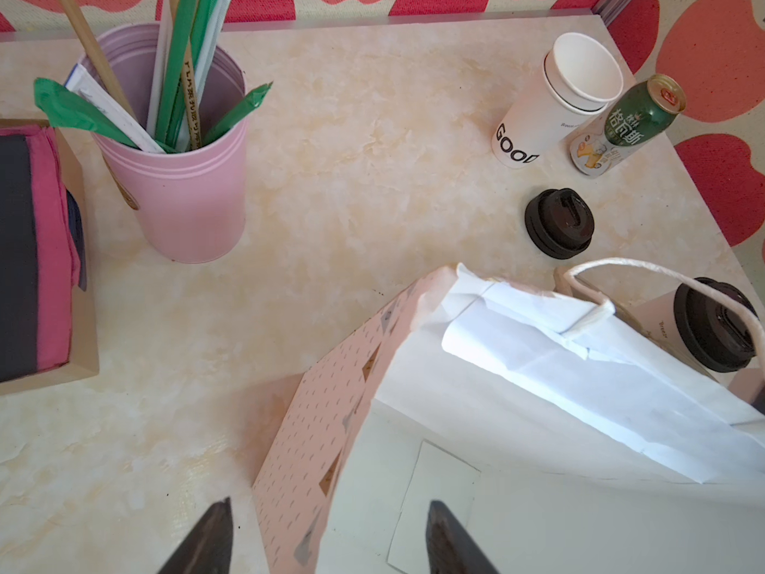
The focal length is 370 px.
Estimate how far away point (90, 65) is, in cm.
24.1
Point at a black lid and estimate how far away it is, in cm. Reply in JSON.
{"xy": [560, 219], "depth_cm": 46.2}
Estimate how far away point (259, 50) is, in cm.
46.5
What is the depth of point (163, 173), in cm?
24.3
